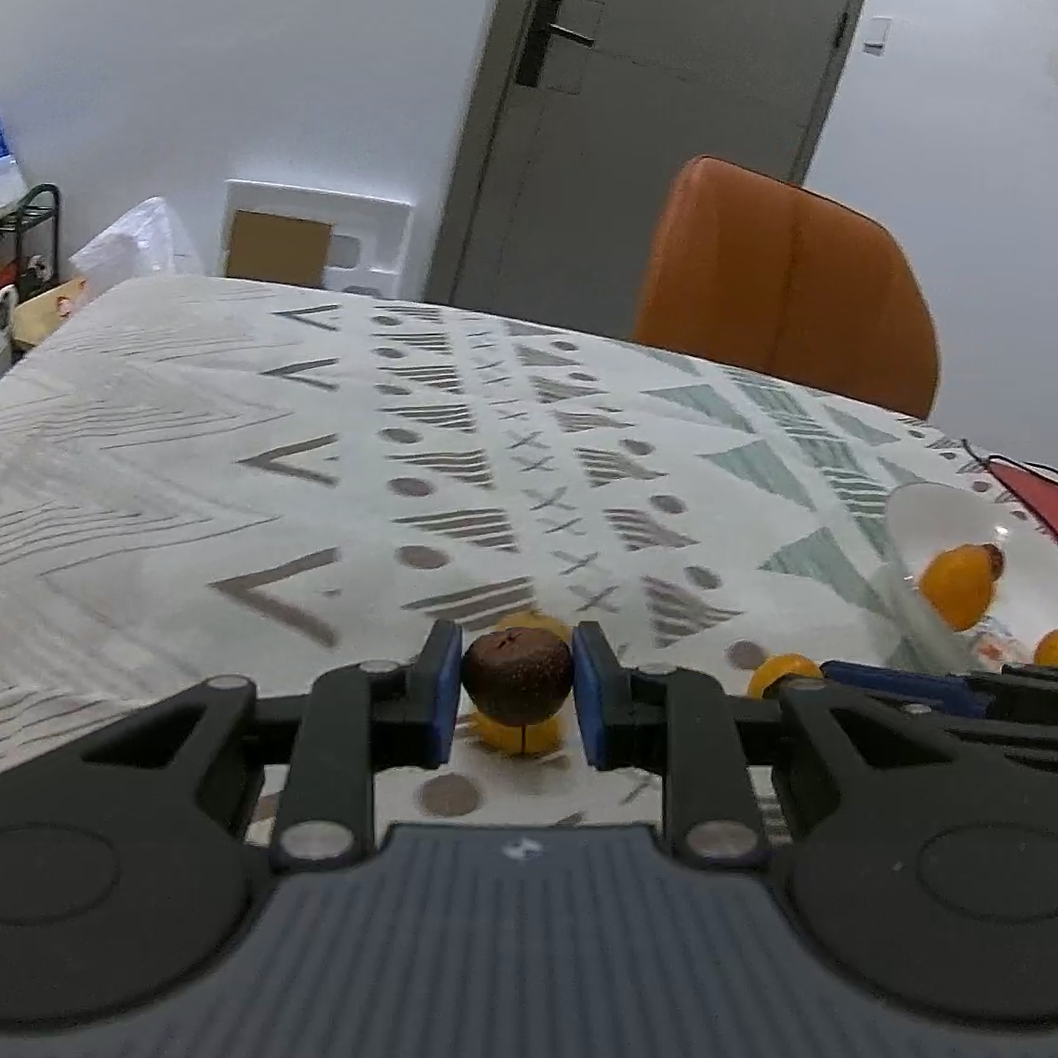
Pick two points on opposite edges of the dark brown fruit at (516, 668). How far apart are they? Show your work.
Actual size ~ 2.0 cm
Endpoints: (516, 628), (516, 726)
Apparent size = 726 - 628 = 98 px
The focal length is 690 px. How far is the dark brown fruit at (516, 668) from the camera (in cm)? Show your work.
Distance = focal length * actual size / apparent size = 690 * 2.0 / 98 = 14.1 cm
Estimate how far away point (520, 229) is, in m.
1.65
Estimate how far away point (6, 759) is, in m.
0.14
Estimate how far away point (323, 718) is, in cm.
8.4
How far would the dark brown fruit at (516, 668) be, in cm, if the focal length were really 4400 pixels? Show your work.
Distance = focal length * actual size / apparent size = 4400 * 2.0 / 98 = 89.8 cm
